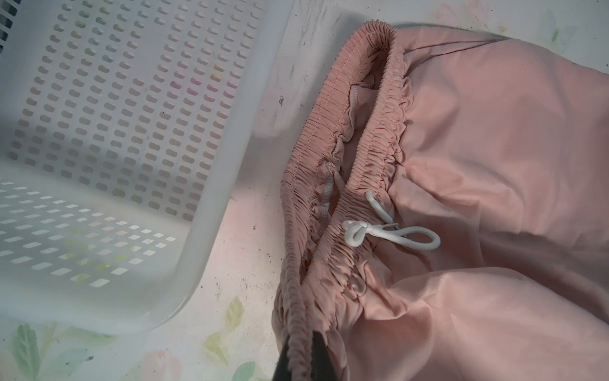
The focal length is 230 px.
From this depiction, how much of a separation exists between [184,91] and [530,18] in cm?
37.7

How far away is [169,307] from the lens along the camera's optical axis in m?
0.108

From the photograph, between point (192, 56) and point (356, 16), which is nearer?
point (192, 56)

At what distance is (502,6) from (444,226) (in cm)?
25.0

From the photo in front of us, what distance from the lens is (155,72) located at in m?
0.221

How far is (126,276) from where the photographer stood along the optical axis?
13.1 centimetres

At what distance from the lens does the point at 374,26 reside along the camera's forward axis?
0.198 metres

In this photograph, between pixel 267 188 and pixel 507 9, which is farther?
pixel 507 9

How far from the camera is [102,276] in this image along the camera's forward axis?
12.6 centimetres

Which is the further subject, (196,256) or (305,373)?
(196,256)

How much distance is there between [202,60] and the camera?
9.00 inches

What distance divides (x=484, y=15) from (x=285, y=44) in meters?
0.220

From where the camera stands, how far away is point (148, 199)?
0.210 metres

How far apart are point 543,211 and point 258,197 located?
0.880ft

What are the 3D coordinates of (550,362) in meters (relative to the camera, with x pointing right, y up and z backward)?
(0.182, -0.118, -0.161)

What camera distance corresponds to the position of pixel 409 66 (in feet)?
0.683

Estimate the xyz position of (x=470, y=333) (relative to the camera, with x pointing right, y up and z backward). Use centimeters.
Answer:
(11.4, -9.2, -15.0)

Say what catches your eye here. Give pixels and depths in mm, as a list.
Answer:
- waistband (337, 129): 202 mm
